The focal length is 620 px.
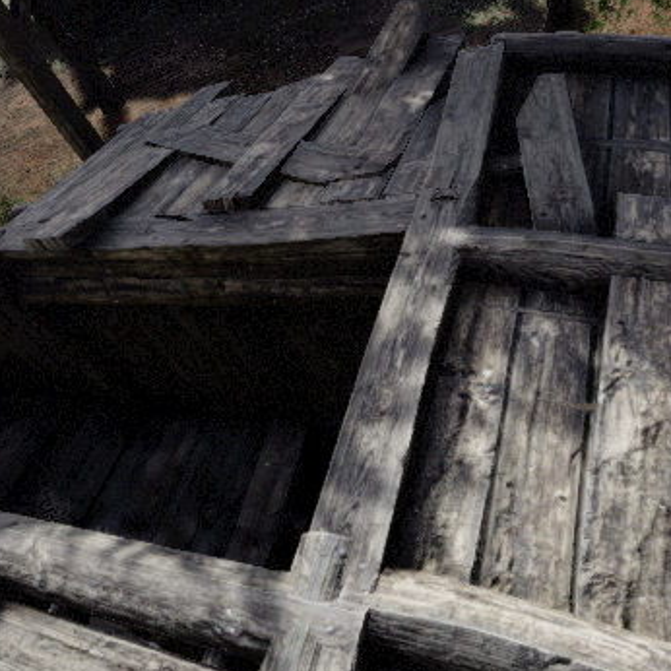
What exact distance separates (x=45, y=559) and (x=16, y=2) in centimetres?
687

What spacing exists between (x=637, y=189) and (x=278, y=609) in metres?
3.38

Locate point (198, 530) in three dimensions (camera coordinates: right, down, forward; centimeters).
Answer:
(-149, 209, 692)

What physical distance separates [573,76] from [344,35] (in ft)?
33.9

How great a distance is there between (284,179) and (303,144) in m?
0.47

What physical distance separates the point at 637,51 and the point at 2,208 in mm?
11915

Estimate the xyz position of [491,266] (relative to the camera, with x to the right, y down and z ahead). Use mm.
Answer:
(952, -433, 3754)

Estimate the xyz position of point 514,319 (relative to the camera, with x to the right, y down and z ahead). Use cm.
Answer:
(106, -11, 365)

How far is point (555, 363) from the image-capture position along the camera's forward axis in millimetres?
3457

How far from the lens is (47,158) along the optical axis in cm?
1397

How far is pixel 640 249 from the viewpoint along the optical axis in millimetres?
3513

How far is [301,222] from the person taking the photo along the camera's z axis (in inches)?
177

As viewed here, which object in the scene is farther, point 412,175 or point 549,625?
point 412,175

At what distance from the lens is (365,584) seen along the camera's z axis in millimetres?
2814

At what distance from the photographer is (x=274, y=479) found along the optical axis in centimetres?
685

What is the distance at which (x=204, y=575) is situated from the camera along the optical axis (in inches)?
121

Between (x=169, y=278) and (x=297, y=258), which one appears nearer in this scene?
(x=297, y=258)

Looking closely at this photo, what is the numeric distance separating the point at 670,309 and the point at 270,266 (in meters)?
2.71

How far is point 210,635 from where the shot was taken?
9.71 ft

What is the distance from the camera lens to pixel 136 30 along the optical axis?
17547 millimetres

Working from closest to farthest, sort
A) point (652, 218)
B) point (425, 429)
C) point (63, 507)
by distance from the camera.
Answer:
point (425, 429) < point (652, 218) < point (63, 507)

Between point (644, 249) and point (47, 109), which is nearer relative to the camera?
point (644, 249)

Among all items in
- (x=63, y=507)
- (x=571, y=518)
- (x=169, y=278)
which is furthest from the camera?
(x=63, y=507)
